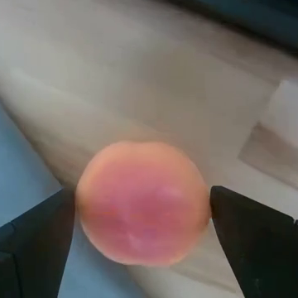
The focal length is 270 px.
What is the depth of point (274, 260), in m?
0.069
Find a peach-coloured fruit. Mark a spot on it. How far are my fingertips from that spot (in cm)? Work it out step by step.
Where the fingertips would meet: pixel (143, 196), depth: about 10.9 cm
Peach-coloured fruit: pixel (141, 201), depth: about 9.9 cm
Forward = object depth - fingertip depth = 9.9 - 10.9 = -1.0 cm
Right of the fingertips: about -0.2 cm
Down from the fingertips: about 0.1 cm
Total distance = sqrt(forward^2 + right^2 + down^2) = sqrt((-1.0)^2 + (-0.2)^2 + 0.1^2) = 1.0 cm
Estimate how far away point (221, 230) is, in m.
0.096
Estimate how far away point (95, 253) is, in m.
0.133
